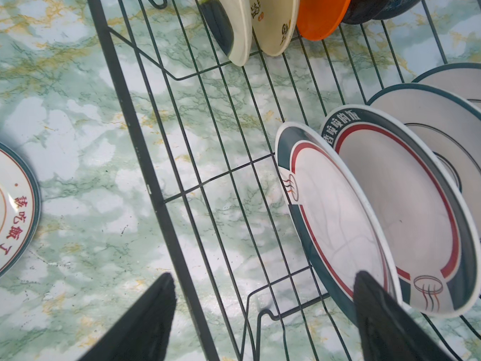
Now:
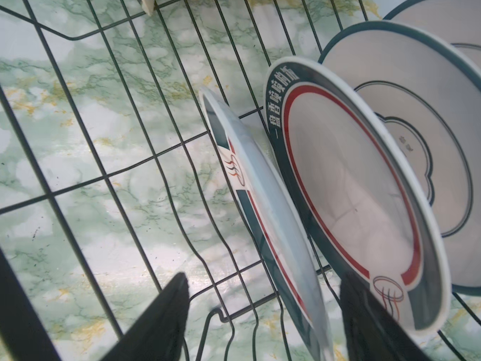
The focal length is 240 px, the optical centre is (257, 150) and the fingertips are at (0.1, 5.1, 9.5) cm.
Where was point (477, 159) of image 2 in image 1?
out of view
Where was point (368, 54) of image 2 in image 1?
[411, 104]
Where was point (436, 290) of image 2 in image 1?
[472, 278]
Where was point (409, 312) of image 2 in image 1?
[448, 299]
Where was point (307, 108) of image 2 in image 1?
[361, 140]
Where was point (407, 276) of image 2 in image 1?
[446, 270]
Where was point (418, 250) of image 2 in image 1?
[456, 248]
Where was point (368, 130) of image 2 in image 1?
[419, 156]
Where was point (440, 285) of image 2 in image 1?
[475, 274]
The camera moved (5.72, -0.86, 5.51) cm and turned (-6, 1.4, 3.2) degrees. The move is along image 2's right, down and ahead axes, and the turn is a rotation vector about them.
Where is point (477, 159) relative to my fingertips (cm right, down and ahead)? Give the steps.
In image 1: out of view, so can't triangulate
Estimated depth ~ 11.9 cm
Right of the camera = (x - centre x) * depth / focal length = (477 - 257) * 11.9 / 240 = 10.9 cm
Down from the camera = (y - centre y) * depth / focal length = (159 - 150) * 11.9 / 240 = 0.4 cm
From the fingertips = (right, down, depth) - fingertips = (10.9, 0.4, 11.9) - (0.1, 5.1, 9.5) = (10.8, -4.7, 2.4) cm
Would the fingertips close on that exact spot? no
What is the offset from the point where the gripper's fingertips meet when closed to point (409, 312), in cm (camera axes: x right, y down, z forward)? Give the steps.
In image 1: (448, 299)
Lens distortion: small
With the camera's turn undone = (448, 299) rotated by (6, -1.4, -3.2) degrees = (436, 254)
Disparity in y = 254 - 312 = -58 px
Pixels from centre = 254 - 150 = 104 px
Depth = (focal length * move down - pixels from centre * move ahead) / disparity = (240 * (-0.86) - 104 * 5.51) / (-58) = (-206.4 - 573.04) / (-58) = -779.44 / (-58) = 13.4 cm
Right of the camera ~ 8.5 cm
Down from the camera ~ 8.5 cm
From the fingertips = (right, down, depth) - fingertips = (8.5, 8.5, 13.4) - (0.1, 5.1, 9.5) = (8.4, 3.4, 3.9) cm
Would the fingertips close on that exact spot? no
